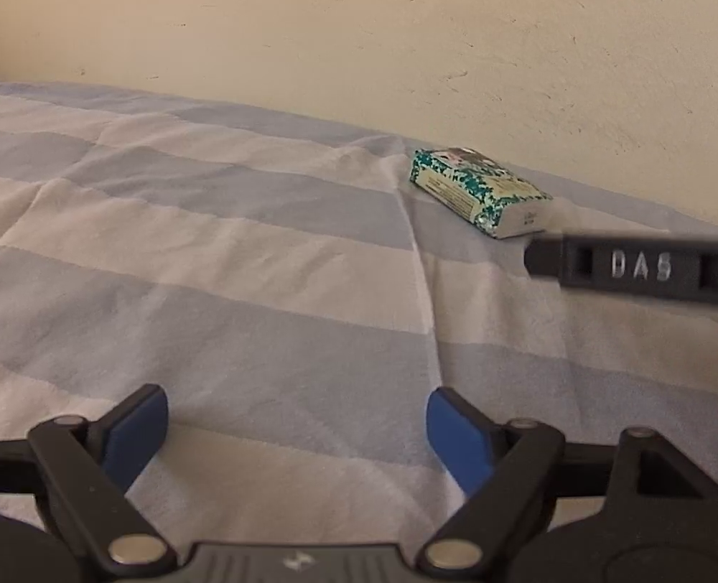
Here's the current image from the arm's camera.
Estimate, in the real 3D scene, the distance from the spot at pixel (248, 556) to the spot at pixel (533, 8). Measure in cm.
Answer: The direct distance between the spot at pixel (248, 556) and the spot at pixel (533, 8) works out to 39.9 cm.
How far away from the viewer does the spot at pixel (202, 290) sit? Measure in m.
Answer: Relative to the camera, the spot at pixel (202, 290) sits at a depth of 0.206 m.
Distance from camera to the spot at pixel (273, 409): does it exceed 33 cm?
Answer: no
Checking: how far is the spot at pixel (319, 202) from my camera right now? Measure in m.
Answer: The z-distance from the camera to the spot at pixel (319, 202) is 0.282 m.
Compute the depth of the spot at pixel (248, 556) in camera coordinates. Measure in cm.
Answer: In this image, the depth of the spot at pixel (248, 556) is roughly 6.2 cm.
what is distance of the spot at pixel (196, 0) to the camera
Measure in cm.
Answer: Measured from the camera, the spot at pixel (196, 0) is 35.2 cm away.
